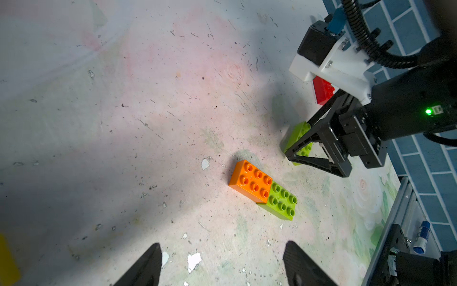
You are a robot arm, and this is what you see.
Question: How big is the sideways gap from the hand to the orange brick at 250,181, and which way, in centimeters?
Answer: right 3.1 cm

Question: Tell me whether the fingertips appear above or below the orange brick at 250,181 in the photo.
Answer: below

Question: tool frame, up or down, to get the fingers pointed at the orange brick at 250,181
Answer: down

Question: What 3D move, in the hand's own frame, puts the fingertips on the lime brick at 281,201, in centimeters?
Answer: right 7.5 cm, then down 5.8 cm, then forward 9.5 cm

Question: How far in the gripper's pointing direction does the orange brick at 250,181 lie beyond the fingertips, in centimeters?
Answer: 9.1 cm

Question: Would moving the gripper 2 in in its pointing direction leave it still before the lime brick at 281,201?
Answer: yes

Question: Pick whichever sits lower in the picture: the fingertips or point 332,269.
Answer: point 332,269

